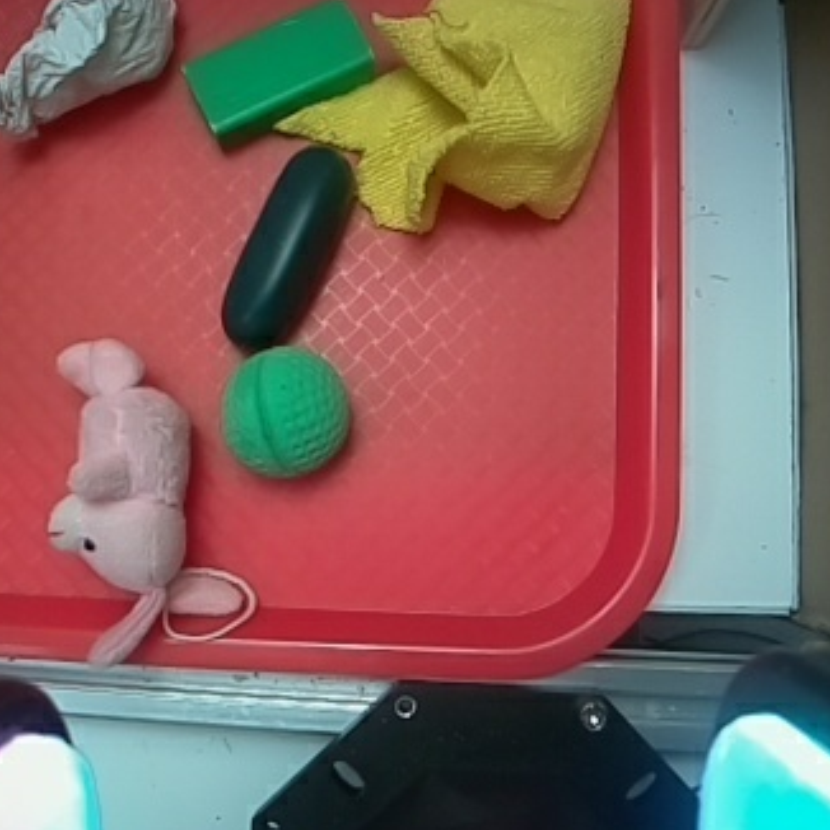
> Quick check: how far is the ball at (x=286, y=411) from the block at (x=278, y=64)? A rough figure will do. Tell me briefly.
Approximately 0.12 m.
> From the image, estimate how long the pickle really is. A rough figure will do. Answer in a sentence.
It comes to about 0.07 m.
> Q: distance between the bunny at (x=126, y=482) and the cloth at (x=487, y=100)? A rough figure will do. Tell me briefly.
Just about 0.16 m.
> From this photo, how wide is the pickle? A rough figure will do. Tell me briefly.
Something like 0.03 m.
